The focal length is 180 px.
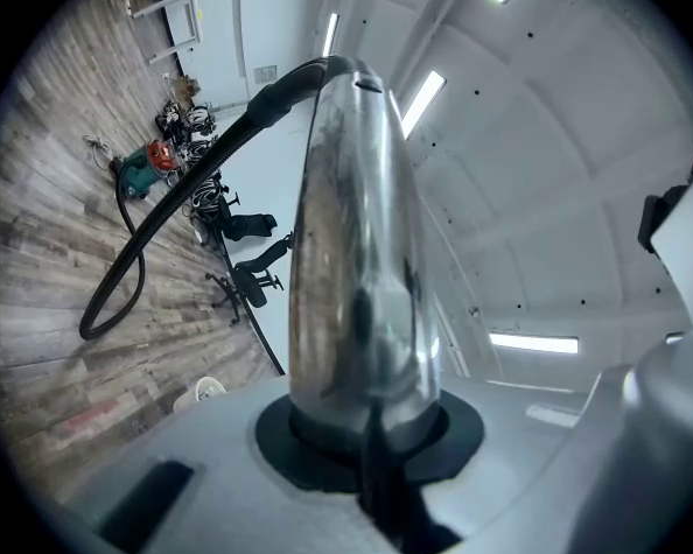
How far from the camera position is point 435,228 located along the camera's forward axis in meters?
2.825

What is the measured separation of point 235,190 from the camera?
2.710m

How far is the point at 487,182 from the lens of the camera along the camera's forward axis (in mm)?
1894

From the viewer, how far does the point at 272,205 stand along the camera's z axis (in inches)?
111.72

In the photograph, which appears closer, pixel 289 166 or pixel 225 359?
pixel 225 359

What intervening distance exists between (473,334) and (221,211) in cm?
468.8

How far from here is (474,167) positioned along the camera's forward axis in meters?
1.935

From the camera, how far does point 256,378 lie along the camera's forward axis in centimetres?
173.2

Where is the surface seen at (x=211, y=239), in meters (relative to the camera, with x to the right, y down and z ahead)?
(-1.939, -0.533, 2.217)

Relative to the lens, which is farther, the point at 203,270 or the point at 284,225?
the point at 284,225

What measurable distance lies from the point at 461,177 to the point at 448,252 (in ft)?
4.110

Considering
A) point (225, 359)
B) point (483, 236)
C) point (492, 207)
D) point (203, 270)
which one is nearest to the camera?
point (225, 359)

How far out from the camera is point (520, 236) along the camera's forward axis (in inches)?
70.34

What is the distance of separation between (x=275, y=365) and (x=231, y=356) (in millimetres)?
1145

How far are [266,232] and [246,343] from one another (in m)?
1.652

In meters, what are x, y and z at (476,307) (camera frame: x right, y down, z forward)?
(1.841, 0.435, 2.130)

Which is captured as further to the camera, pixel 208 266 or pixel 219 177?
pixel 219 177

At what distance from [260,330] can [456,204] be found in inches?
147.35

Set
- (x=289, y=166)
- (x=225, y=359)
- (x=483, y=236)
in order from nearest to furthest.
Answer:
(x=225, y=359), (x=483, y=236), (x=289, y=166)

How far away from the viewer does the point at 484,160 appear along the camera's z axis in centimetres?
175.2

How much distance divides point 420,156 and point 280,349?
394.5cm

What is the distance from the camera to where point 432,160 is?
244.3cm

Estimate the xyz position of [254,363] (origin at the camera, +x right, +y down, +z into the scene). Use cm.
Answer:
(-112.7, 104.4, 192.7)
